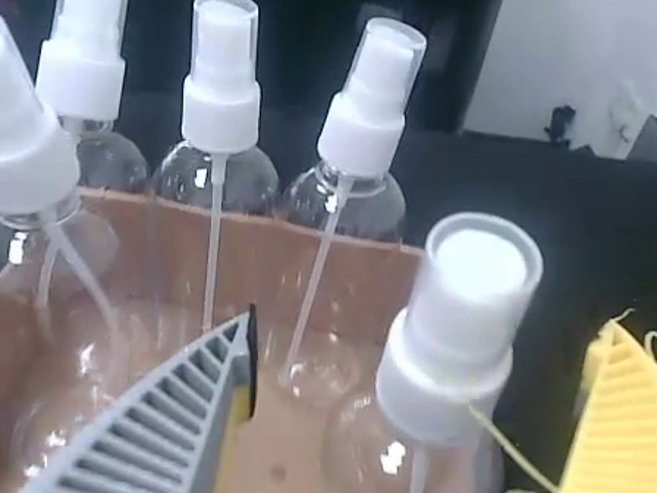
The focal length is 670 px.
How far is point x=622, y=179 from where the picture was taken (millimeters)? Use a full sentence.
Along the camera's viewing axis, point x=622, y=179 is 464 mm out.
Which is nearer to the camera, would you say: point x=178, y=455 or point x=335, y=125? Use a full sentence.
Comparing point x=178, y=455 and point x=335, y=125, the smaller distance from the camera belongs to point x=178, y=455.
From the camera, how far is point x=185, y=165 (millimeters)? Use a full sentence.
The range from the camera to point x=185, y=165 is 210 mm.
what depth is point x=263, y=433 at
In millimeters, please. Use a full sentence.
Relative to the camera, point x=263, y=433 sits at a depth of 253 mm.
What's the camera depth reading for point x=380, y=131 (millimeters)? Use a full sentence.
In camera coordinates, point x=380, y=131 has a depth of 189 mm.
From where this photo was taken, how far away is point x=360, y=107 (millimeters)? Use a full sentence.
The depth at point x=360, y=107 is 185 mm.
